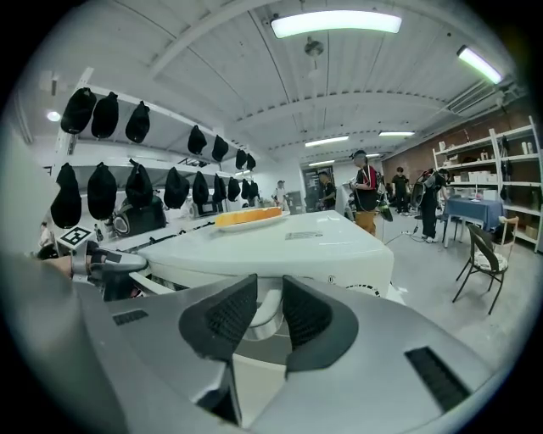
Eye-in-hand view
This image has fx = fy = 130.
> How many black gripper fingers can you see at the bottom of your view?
There are two black gripper fingers.
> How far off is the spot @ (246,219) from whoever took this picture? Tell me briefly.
Roughly 23.8cm.
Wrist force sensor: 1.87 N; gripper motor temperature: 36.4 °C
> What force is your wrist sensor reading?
1.87 N
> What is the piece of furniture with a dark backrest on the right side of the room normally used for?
It is normally used for sitting on.
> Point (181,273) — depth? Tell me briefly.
Around 14.1cm.
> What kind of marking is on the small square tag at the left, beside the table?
A black and white square pattern
